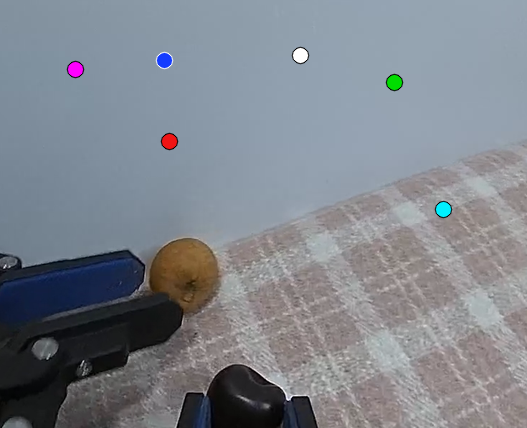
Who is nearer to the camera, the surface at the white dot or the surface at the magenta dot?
the surface at the magenta dot

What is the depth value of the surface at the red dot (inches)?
6.0 in

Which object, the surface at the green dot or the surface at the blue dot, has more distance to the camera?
the surface at the green dot

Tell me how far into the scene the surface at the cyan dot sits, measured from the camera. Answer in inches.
6.7 in

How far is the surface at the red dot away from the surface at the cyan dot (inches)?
4.3 in

